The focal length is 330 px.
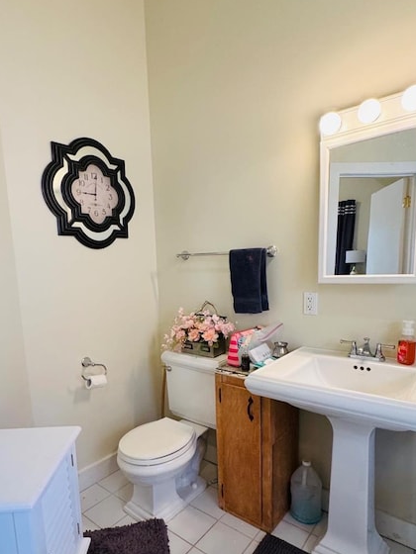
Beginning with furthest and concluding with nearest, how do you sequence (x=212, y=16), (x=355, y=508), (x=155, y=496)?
(x=212, y=16) → (x=155, y=496) → (x=355, y=508)

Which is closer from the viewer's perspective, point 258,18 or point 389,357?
point 389,357

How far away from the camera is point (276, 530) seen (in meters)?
1.56

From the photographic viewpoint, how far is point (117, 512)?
167cm

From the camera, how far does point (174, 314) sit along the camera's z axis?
2284 mm

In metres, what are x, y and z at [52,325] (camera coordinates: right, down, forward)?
(-0.84, 0.28, 1.75)

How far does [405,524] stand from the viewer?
4.81 ft

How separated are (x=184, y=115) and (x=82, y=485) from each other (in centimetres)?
233

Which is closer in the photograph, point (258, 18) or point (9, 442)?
point (9, 442)

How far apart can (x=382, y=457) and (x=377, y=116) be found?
1485mm

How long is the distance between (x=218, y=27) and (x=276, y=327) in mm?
1649

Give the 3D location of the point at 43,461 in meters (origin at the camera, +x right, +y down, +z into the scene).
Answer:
(-0.50, 0.56, 0.93)

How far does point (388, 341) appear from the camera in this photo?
1509mm

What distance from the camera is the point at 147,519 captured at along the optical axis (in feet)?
5.24

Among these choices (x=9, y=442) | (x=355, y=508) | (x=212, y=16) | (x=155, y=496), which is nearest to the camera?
(x=9, y=442)

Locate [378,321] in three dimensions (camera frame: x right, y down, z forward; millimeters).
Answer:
(759, 211, 1532)

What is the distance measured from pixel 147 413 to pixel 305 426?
1108 mm

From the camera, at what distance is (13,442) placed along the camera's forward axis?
3.40ft

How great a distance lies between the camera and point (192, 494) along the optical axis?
180 cm

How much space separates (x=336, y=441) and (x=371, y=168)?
1166 mm

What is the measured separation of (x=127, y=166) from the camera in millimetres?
2193

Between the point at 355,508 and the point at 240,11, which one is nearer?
the point at 355,508

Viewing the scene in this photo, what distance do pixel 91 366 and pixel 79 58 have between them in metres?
1.71
